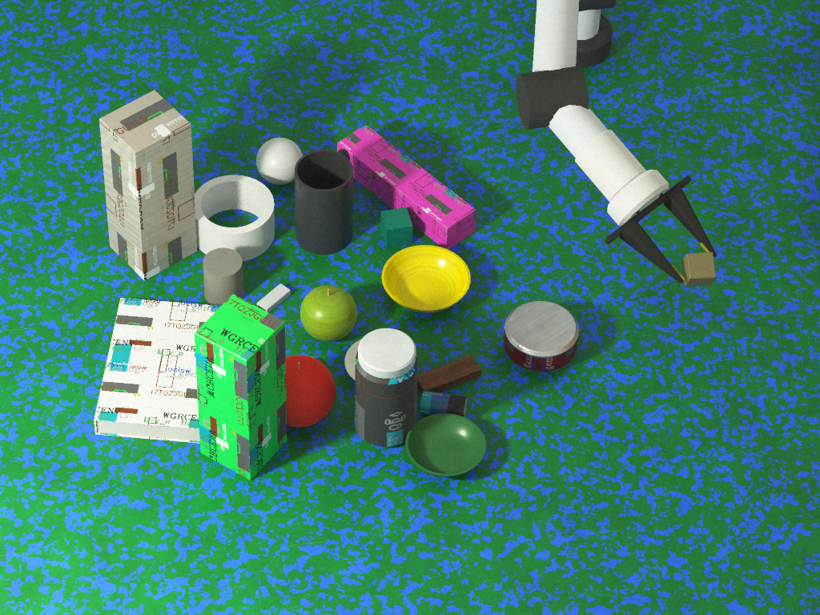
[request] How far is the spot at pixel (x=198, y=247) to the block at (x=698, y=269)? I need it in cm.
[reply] 60 centimetres.
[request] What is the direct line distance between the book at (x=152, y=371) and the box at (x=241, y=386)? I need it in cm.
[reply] 21 centimetres.
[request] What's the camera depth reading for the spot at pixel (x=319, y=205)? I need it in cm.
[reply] 322 centimetres.
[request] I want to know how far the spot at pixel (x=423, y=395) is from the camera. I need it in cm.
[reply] 310 centimetres.
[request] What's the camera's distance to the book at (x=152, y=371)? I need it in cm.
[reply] 312 centimetres.
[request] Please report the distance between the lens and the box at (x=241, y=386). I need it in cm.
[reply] 294 centimetres.
